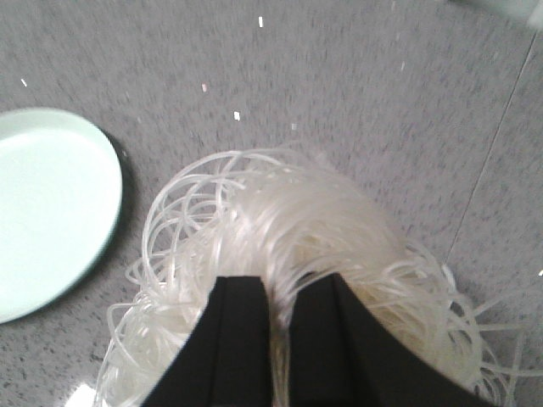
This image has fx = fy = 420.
does the camera sit more than 500 mm from the spot at [273, 131]
Write 1 for yes and 0 for no.
0
what is distance of the spot at [158, 255] to the camera
(Unit: millimetres)
309 mm
Would you say the spot at [58, 373] sits under 500 mm away from the camera? Write 1 for yes and 0 for no.
1
